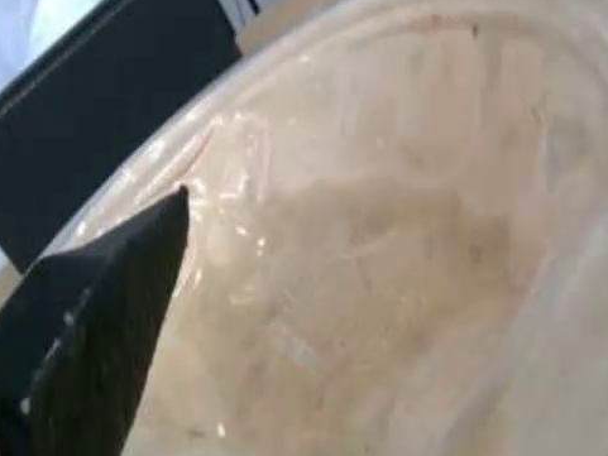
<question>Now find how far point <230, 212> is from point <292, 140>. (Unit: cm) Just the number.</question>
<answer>2.8</answer>
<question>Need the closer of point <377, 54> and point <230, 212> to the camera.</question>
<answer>point <377, 54></answer>
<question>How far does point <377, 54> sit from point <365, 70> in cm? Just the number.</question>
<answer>0.5</answer>
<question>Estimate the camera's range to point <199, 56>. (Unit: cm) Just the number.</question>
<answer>46.4</answer>
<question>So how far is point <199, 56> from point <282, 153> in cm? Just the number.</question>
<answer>29.3</answer>
